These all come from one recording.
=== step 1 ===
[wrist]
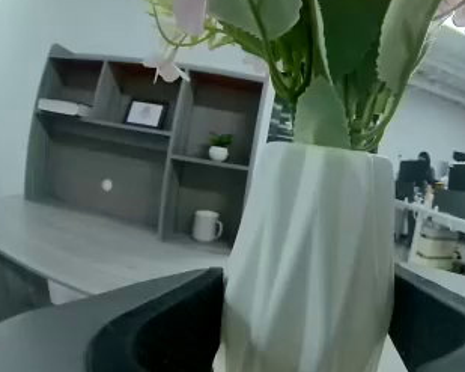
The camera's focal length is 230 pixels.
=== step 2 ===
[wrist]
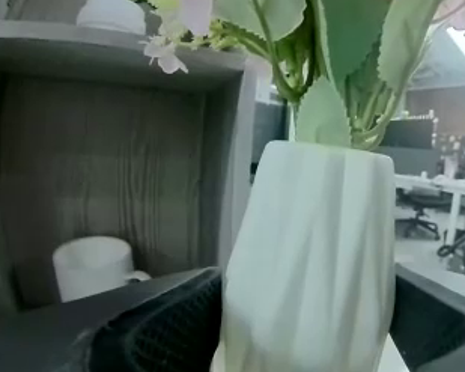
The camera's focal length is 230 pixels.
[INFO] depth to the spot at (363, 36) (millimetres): 65
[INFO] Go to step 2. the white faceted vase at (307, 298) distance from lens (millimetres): 73
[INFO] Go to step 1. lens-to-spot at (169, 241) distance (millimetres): 772
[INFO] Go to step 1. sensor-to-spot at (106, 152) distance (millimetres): 893
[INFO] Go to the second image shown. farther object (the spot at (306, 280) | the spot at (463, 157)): spot at (463, 157)
